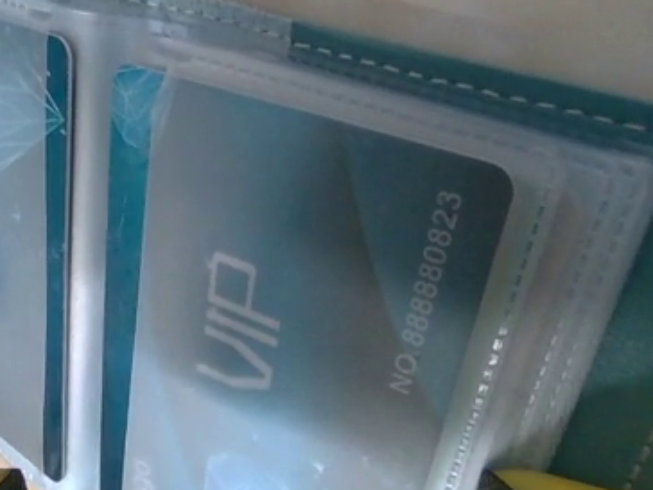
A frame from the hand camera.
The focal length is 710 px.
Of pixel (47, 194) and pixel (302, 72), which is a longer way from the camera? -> pixel (47, 194)
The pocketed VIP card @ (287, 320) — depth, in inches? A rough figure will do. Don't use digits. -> four inches
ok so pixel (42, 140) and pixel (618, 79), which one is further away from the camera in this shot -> pixel (42, 140)
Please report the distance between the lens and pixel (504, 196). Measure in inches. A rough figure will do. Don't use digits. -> three inches
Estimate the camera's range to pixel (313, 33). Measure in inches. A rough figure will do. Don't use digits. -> four inches
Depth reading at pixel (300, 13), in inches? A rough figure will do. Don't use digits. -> four inches
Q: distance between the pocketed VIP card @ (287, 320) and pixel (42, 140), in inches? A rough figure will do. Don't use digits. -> two inches
